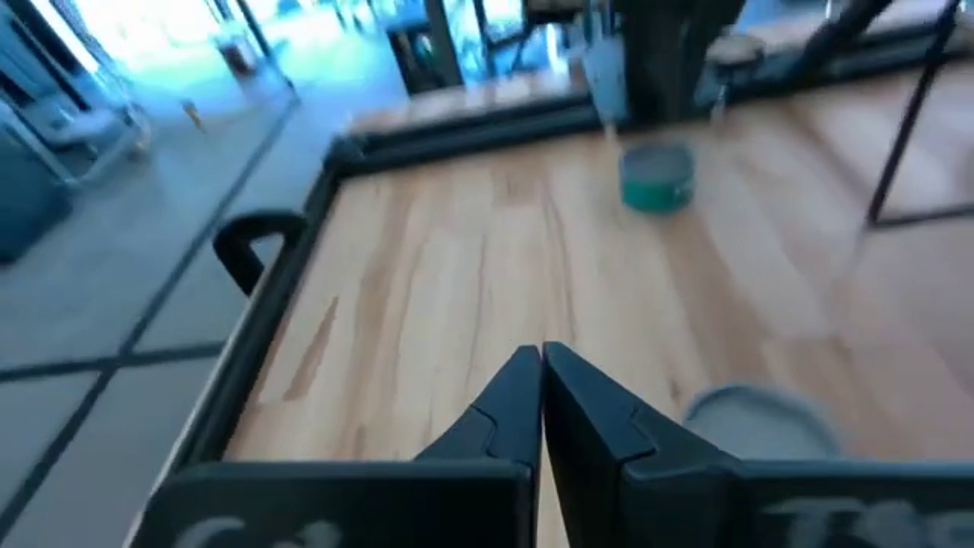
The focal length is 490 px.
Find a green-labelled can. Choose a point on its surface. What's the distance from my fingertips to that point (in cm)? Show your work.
Where the fingertips would meet: at (537, 364), depth ≈ 11.0 cm
Green-labelled can: at (656, 174), depth ≈ 40.6 cm
Forward = object depth - fingertip depth = 40.6 - 11.0 = 29.6 cm
Right of the fingertips ≈ 12.6 cm
Down from the fingertips ≈ -10.5 cm
Total distance = sqrt(forward^2 + right^2 + down^2) = sqrt(29.6^2 + 12.6^2 + (-10.5)^2) = 33.8 cm
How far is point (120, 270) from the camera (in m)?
2.183
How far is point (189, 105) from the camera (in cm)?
347.4
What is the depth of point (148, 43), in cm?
412.6
